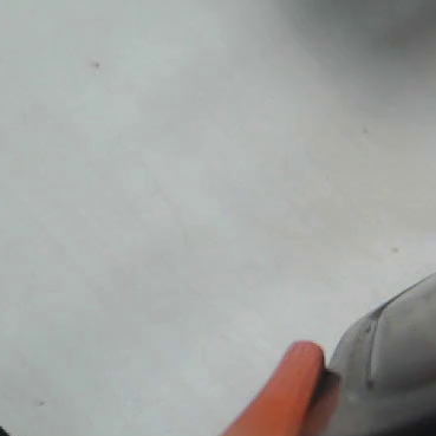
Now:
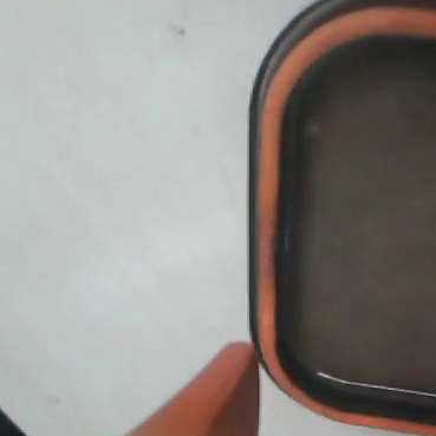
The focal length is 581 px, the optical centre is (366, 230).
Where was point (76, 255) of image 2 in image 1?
[43, 260]
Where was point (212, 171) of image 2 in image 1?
[141, 166]
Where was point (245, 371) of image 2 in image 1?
on the gripper
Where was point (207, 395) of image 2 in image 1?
on the gripper
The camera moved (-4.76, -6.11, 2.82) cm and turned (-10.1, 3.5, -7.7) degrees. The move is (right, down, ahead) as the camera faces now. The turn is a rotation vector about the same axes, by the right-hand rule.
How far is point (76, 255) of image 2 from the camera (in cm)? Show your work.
Same point in image 1: (43, 260)
Lens distortion: small
With the camera's turn undone = (43, 260) rotated by (10.1, -3.5, 7.7) degrees = (-4, 108)
Parallax in y = 108 - 255 = -147 px
Pixels from centre = 108 - 230 = -122 px
Depth = (focal length * move down - pixels from centre * move ahead) / parallax = (581 * (-6.11) - (-122) * 2.82) / (-147) = (-3549.91 - (-344.04)) / (-147) = -3205.87 / (-147) = 21.8 cm
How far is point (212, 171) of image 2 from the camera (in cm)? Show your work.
Same point in image 1: (141, 166)
Lens distortion: small
With the camera's turn undone = (141, 166) rotated by (10.1, -3.5, 7.7) degrees = (107, 22)
Parallax in y = 22 - 171 = -149 px
Pixels from centre = 22 - 230 = -208 px
Depth = (focal length * move down - pixels from centre * move ahead) / parallax = (581 * (-6.11) - (-208) * 2.82) / (-149) = (-3549.91 - (-586.56)) / (-149) = -2963.35 / (-149) = 19.9 cm
